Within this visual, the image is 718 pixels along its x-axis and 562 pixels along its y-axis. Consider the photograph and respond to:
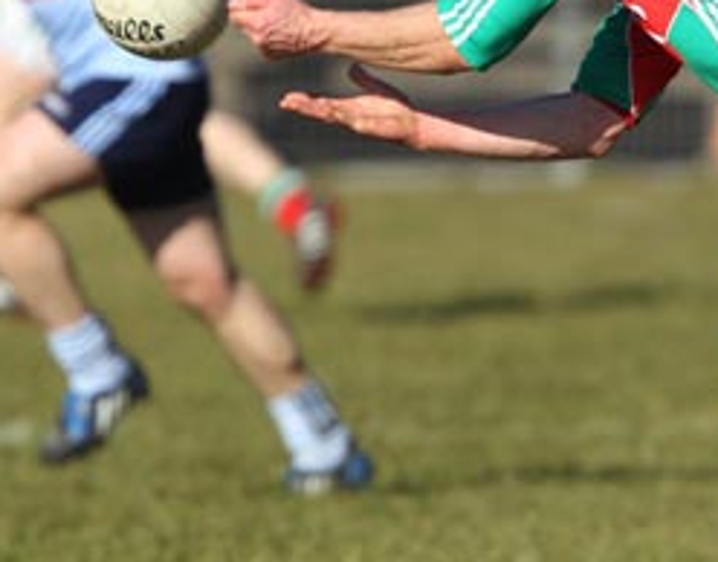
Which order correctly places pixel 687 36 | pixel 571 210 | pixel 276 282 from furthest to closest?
pixel 571 210 > pixel 276 282 > pixel 687 36

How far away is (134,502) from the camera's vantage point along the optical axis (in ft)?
32.3

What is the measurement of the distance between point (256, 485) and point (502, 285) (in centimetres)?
512

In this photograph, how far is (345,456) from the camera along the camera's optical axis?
32.8ft

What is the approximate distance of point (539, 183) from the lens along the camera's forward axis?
19354 millimetres

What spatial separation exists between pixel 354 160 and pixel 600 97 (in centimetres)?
1293

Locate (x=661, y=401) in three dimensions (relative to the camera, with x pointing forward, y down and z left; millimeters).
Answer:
(11762, 429, -1076)

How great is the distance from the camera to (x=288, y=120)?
19.6m

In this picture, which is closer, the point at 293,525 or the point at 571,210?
the point at 293,525

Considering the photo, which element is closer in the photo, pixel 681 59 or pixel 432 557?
pixel 681 59

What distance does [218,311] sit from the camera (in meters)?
9.85

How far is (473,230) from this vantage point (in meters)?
17.3

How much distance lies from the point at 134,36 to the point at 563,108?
0.91m

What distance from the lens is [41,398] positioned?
40.1ft

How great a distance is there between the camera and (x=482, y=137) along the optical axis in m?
6.80

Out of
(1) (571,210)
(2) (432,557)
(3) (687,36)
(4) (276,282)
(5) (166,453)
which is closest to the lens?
(3) (687,36)

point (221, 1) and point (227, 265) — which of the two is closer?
point (221, 1)

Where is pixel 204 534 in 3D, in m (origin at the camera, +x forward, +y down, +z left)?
(9.30, 0.71, 0.43)

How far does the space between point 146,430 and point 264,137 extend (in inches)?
338

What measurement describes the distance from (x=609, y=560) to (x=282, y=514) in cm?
119

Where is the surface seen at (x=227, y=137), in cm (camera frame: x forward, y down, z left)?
(1363, -59, 54)

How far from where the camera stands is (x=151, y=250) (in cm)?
990

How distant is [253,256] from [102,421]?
6231mm
